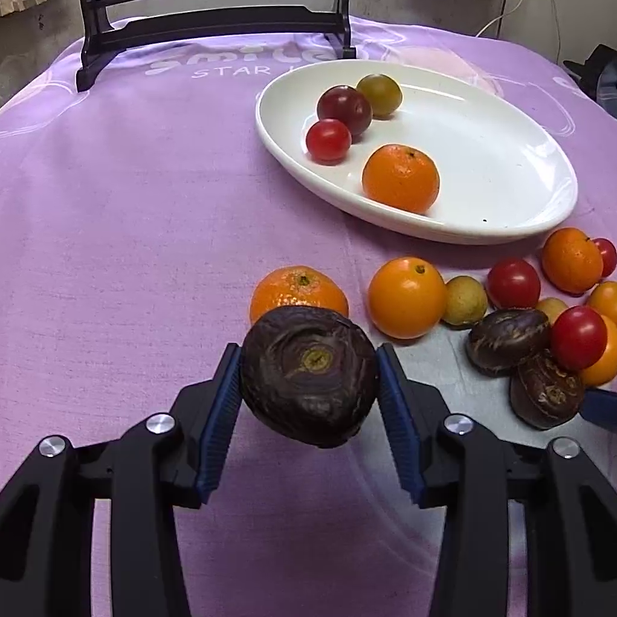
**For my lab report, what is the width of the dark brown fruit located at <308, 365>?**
4.3 cm

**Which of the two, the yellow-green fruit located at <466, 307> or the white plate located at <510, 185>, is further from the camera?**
The white plate

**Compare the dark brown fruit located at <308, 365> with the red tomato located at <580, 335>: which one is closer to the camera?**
The dark brown fruit

